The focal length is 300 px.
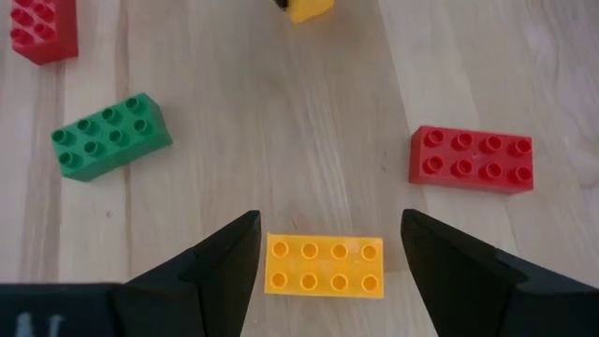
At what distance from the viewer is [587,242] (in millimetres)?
177

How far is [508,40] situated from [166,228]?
0.262 m

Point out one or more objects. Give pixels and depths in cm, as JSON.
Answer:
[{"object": "red block", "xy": [472, 160], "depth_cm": 17.2}, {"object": "green block", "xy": [110, 138], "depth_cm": 18.2}, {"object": "yellow eight-stud block", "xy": [324, 265], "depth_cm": 16.0}]

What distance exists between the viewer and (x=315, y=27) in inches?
8.50

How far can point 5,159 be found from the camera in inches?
8.06

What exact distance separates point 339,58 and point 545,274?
0.591ft

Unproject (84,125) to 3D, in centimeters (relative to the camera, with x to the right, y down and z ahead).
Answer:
(-13.3, -2.8, 18.5)

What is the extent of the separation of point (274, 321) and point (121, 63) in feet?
0.674

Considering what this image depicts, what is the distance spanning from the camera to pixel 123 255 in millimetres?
187

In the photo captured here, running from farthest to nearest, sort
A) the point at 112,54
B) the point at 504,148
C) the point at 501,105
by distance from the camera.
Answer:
the point at 112,54
the point at 501,105
the point at 504,148

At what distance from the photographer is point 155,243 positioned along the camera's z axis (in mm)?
188

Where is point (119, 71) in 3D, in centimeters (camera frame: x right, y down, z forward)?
(-12.9, -7.1, 21.5)

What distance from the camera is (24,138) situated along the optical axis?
208 millimetres

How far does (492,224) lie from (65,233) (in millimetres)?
268

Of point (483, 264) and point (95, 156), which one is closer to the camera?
point (483, 264)

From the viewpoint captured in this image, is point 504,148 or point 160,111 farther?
point 160,111

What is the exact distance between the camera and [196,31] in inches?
8.65

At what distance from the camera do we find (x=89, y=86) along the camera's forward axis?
214mm
